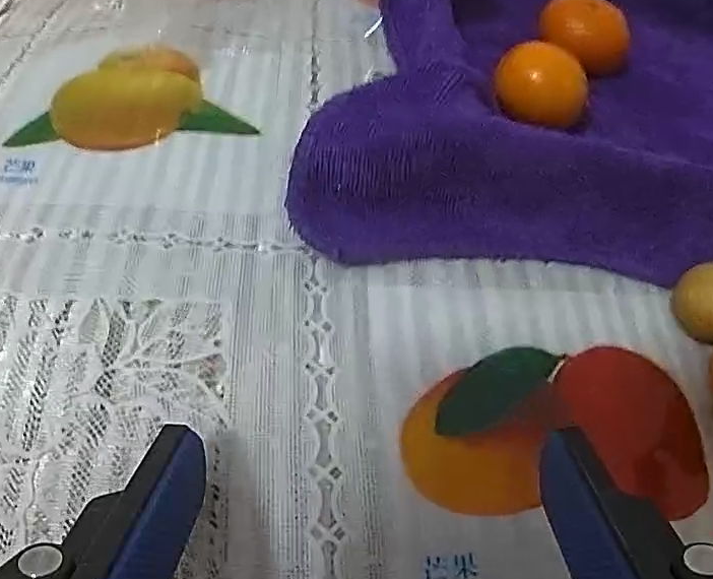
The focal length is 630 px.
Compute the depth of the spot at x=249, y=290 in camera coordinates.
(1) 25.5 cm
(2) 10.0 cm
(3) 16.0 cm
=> 3
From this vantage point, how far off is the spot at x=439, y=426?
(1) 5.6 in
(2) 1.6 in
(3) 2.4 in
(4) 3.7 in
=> 1
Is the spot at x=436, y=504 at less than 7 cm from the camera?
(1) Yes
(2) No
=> 2
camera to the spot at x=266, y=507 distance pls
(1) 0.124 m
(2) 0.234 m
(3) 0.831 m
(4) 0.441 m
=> 1
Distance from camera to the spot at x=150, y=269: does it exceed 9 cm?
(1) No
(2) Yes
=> 2
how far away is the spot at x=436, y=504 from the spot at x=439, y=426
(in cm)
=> 2.0 cm
